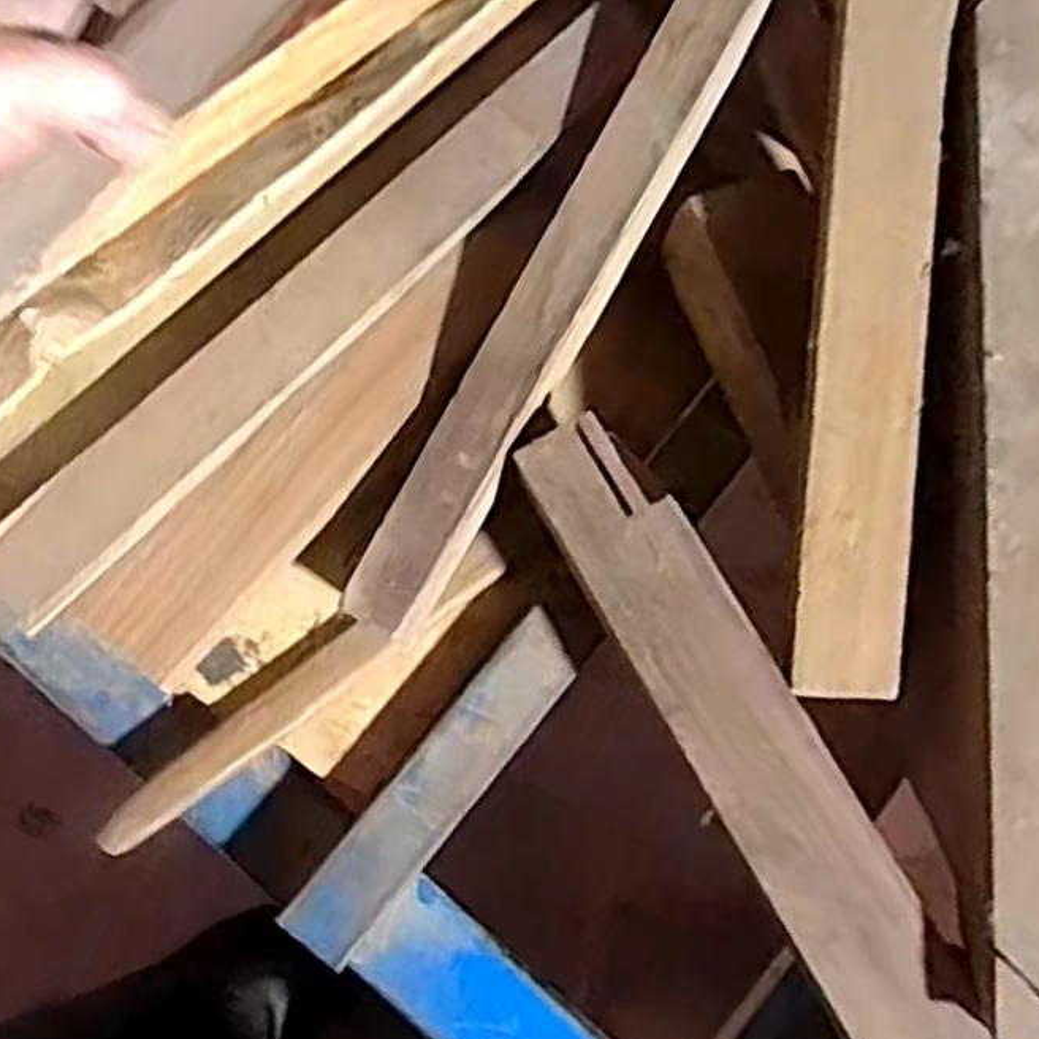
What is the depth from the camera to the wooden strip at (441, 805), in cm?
55.4
